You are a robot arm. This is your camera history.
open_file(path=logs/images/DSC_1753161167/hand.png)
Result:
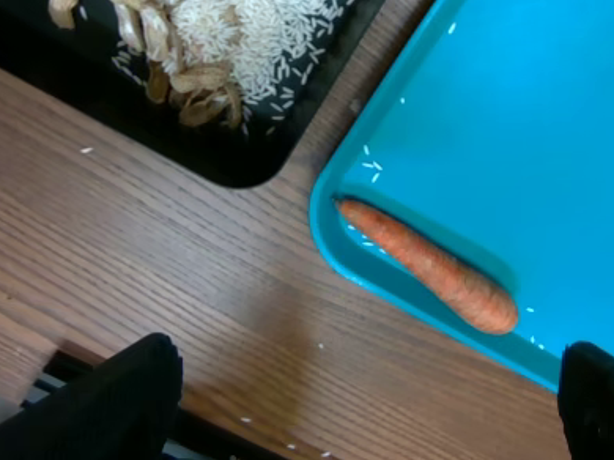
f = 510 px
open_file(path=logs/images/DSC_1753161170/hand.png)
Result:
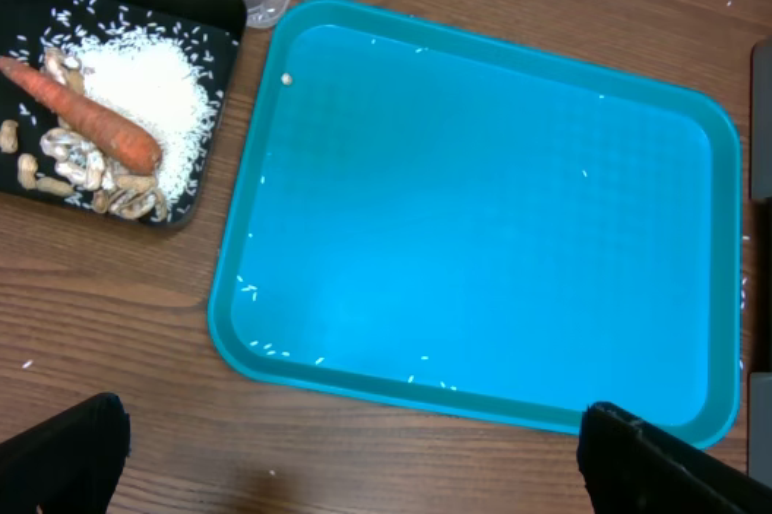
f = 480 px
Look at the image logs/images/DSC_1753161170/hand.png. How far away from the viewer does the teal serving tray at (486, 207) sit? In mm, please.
383 mm
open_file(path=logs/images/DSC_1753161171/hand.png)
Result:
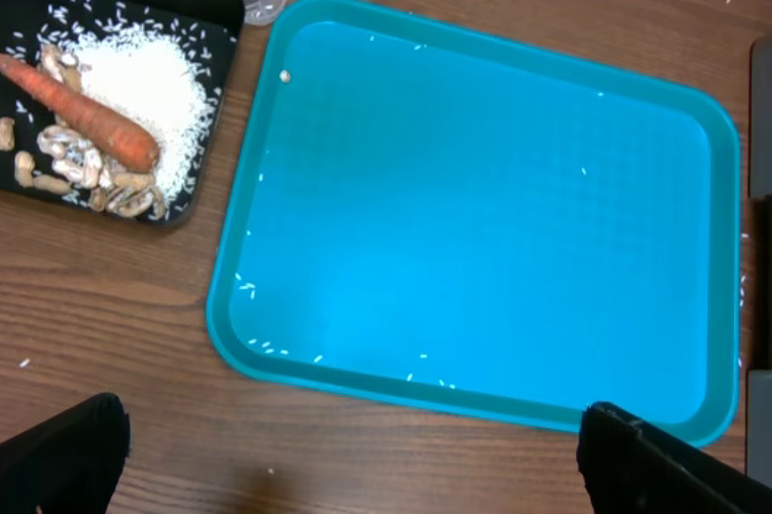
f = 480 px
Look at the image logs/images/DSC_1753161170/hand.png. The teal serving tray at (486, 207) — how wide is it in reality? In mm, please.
416 mm
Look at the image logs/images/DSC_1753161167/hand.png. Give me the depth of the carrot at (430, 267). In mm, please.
283 mm
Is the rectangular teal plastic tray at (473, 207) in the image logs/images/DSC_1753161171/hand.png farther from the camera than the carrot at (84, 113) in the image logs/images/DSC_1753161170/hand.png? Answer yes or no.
Yes
